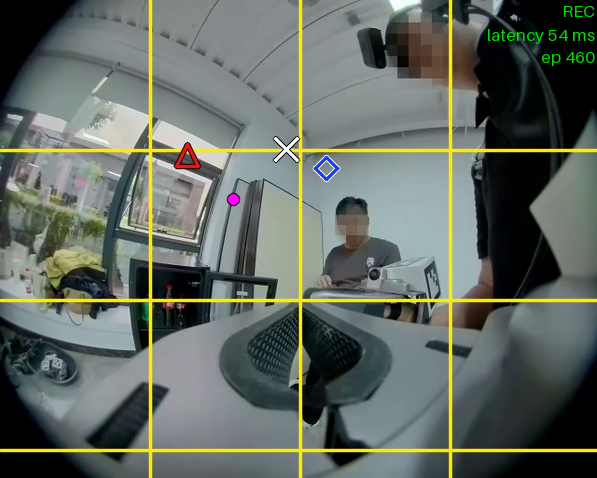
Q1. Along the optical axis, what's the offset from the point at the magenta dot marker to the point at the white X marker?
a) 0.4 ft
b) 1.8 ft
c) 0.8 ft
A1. b

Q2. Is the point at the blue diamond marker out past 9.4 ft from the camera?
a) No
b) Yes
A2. a

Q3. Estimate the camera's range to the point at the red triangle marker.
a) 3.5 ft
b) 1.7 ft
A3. a

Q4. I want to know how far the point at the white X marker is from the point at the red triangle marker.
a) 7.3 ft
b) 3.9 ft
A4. b

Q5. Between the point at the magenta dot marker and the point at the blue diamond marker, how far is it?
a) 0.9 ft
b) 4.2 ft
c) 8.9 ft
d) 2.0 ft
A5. b

